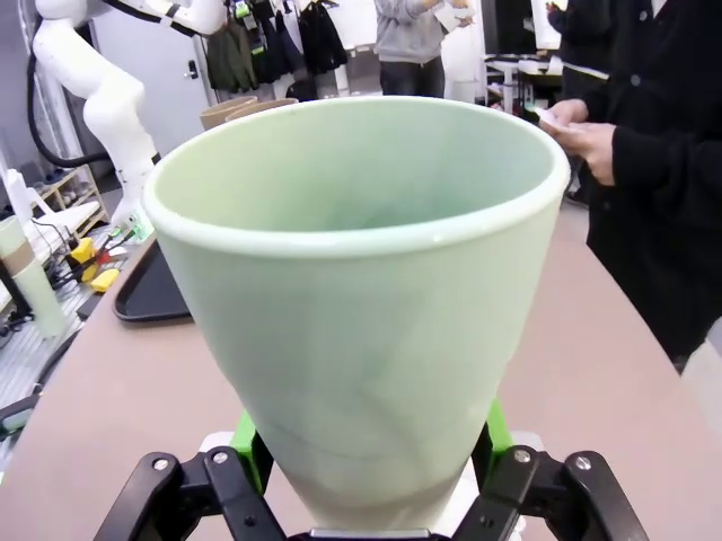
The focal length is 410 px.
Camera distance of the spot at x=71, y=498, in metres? About 0.232 metres.
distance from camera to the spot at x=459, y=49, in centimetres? About 368.7 centimetres.
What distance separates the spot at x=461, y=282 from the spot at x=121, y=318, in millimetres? About 444 millimetres.
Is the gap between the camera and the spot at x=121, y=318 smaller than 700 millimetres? Yes.
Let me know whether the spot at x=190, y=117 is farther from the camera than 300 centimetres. Yes.
